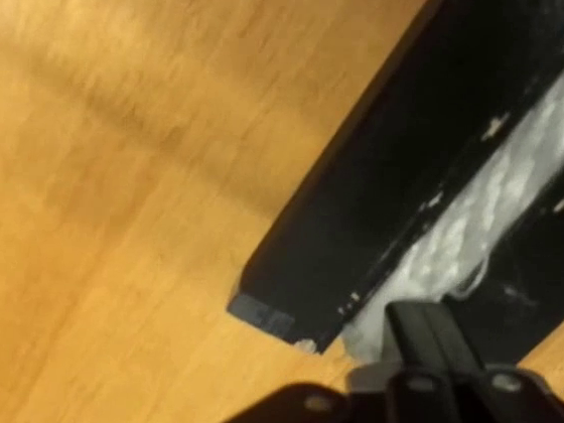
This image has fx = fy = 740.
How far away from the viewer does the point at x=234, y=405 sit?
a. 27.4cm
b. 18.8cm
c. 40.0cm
a. 27.4cm
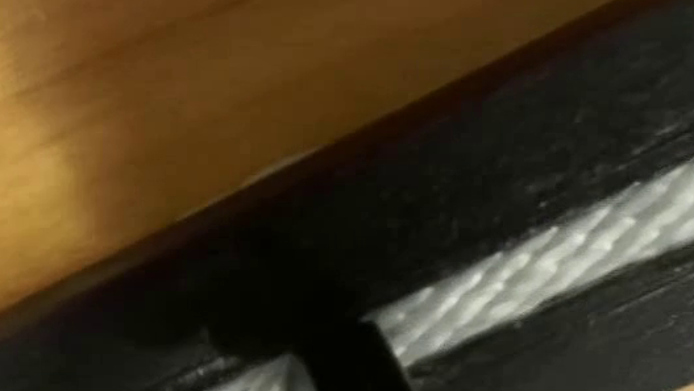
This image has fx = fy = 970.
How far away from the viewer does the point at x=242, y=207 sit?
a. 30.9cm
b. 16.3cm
b. 16.3cm
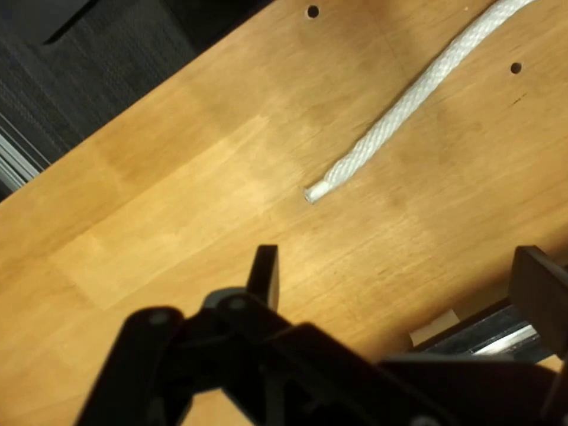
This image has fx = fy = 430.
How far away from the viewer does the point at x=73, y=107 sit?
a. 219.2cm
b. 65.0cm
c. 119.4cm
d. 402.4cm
c. 119.4cm
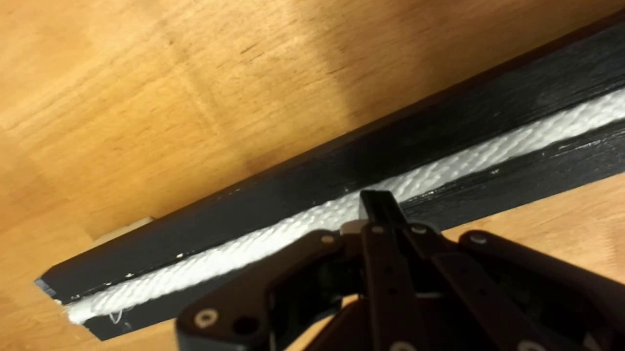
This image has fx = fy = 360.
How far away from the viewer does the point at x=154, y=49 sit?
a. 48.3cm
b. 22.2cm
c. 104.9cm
b. 22.2cm
